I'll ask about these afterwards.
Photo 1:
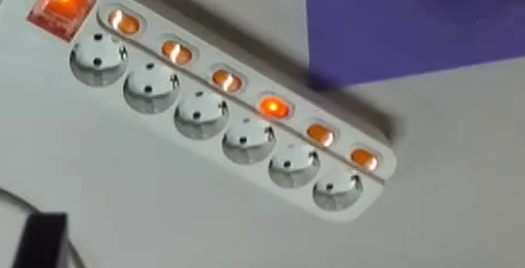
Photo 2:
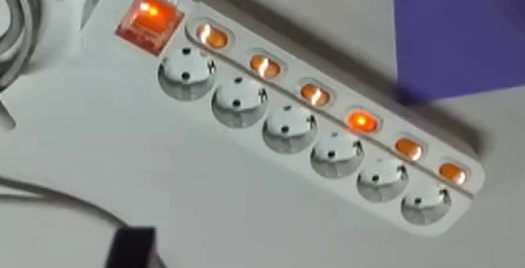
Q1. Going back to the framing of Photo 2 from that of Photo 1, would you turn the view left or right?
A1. Left

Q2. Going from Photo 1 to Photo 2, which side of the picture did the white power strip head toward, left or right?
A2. Right

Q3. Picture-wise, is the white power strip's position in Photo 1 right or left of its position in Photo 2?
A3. Left

